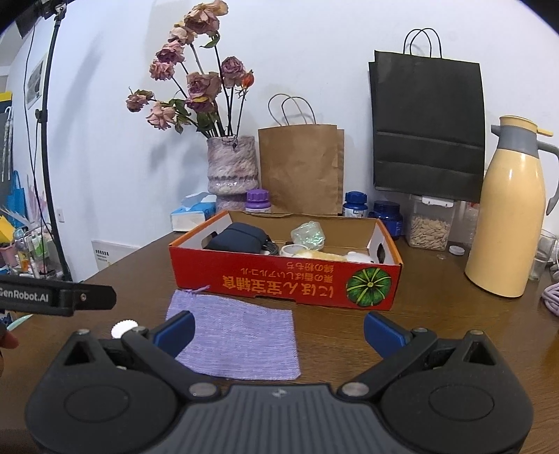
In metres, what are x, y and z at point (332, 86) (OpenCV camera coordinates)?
(0.132, -0.421, 0.554)

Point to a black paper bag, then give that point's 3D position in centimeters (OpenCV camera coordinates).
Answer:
(427,122), at (30.8, -27.1, 43.0)

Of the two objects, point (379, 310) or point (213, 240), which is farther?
point (213, 240)

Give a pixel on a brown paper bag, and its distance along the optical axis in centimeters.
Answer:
(301,168), 58.8 centimeters

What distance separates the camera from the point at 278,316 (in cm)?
29.8

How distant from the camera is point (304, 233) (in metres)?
0.482

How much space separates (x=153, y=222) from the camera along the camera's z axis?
2.947 ft

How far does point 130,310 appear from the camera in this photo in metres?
0.325

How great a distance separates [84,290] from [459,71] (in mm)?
691

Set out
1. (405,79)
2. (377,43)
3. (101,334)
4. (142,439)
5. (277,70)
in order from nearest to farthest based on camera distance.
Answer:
(142,439) < (101,334) < (405,79) < (377,43) < (277,70)

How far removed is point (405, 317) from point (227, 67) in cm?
56.2

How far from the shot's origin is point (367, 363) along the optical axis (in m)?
0.244

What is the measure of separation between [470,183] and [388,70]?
299 mm

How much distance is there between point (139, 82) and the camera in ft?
2.292

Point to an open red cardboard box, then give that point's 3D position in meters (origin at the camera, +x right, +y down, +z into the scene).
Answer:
(284, 282), at (0.005, 0.040, 0.339)

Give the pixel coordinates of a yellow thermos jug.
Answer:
(506, 216)

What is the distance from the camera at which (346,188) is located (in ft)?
2.127

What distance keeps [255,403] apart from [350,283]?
11.20 inches

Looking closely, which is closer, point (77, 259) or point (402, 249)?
point (402, 249)

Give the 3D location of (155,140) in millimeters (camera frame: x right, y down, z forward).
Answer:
(-433, -388, 767)

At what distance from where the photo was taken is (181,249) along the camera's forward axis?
0.354 meters
